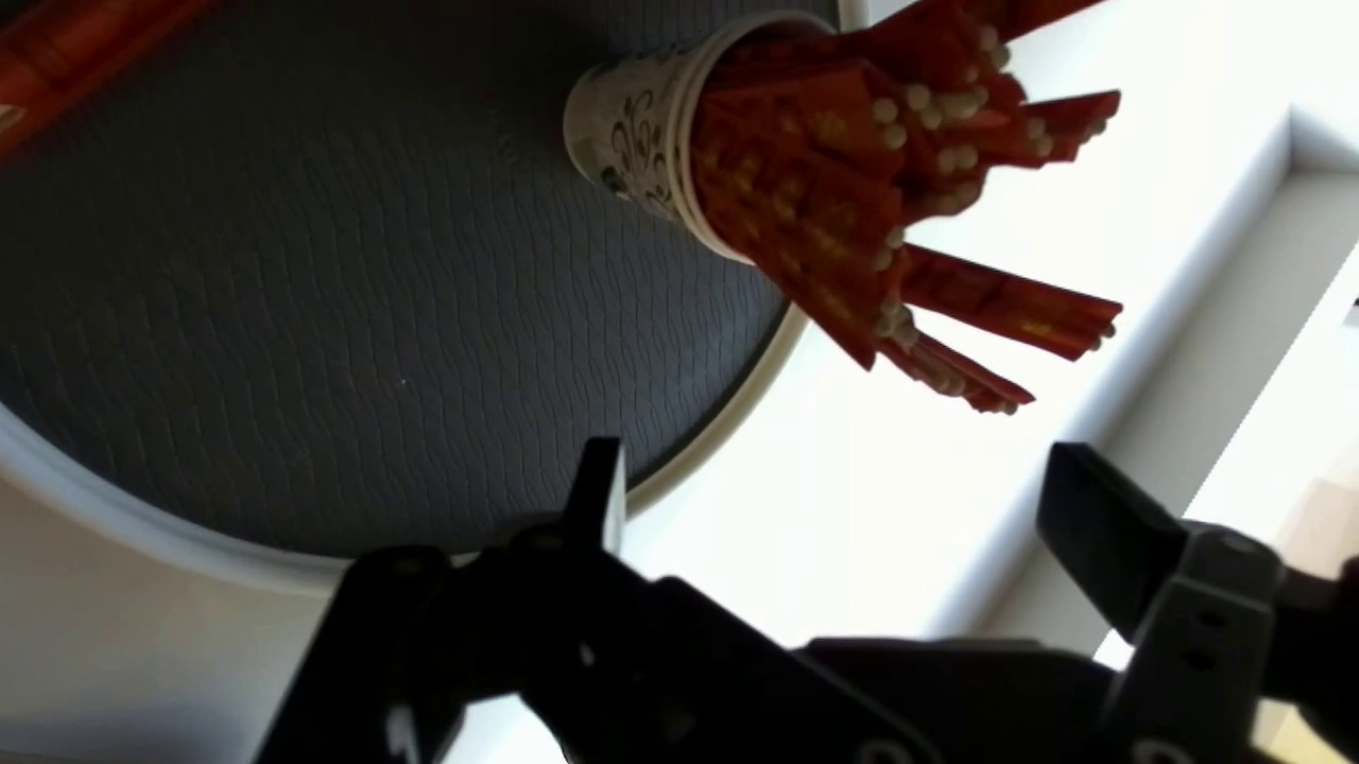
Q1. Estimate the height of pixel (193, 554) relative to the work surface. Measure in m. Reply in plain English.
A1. Its height is 0.020 m.

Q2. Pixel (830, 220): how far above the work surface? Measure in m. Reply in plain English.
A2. Its height is 0.210 m.

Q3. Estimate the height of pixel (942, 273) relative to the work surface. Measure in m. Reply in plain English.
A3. It's 0.188 m up.

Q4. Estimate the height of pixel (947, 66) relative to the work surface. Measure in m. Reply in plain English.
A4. It's 0.228 m up.

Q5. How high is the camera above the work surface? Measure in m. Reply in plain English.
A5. The camera is at 0.337 m.

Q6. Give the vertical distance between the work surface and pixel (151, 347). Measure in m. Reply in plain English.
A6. Its height is 0.000 m.

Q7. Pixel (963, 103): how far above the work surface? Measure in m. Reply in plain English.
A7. It's 0.233 m up.

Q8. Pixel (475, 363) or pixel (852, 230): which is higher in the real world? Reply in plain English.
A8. It's pixel (852, 230).

